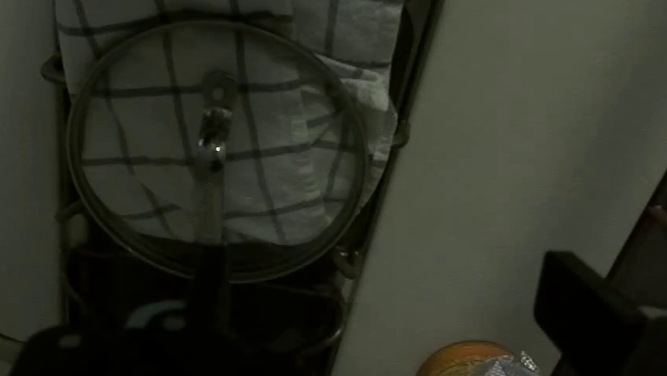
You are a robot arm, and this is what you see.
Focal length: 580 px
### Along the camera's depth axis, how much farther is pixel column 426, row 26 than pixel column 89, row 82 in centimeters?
5.4

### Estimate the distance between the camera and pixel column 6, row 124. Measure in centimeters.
35.8

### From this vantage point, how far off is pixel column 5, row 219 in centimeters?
38.9

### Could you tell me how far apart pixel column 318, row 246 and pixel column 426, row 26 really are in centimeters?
14.1

